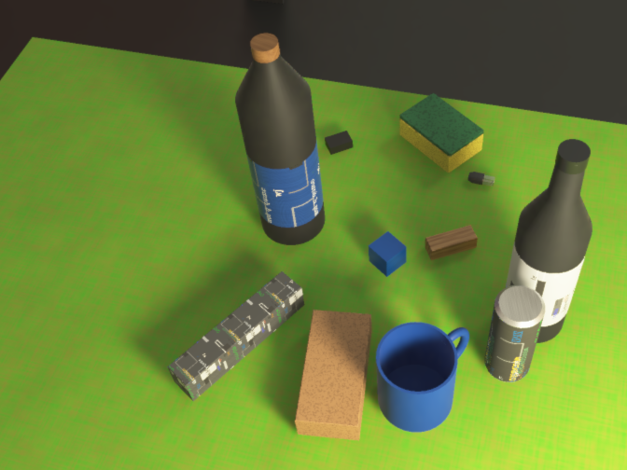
Is the block near (387,254) less than 600 mm from the camera? Write 1 for yes and 0 for no.

0

Which of the two, the point at (409,77) or the bottle near (281,145), is further from the camera?

point at (409,77)

From where the camera is, is the point at (59,381) the more distant one compared to the can near (513,332)? Write 1 for yes and 0 for no.

1

Distance of the point at (509,361) from the lens? [mm]

913

Is the point at (564,240) more remote from the camera than the point at (289,219)? Write 1 for yes and 0 for no.

0

Estimate the distance from the camera to the point at (339,384). [mm]

931

is the camera less than 400 mm away from the point at (398,347)
Write 1 for yes and 0 for no.

0

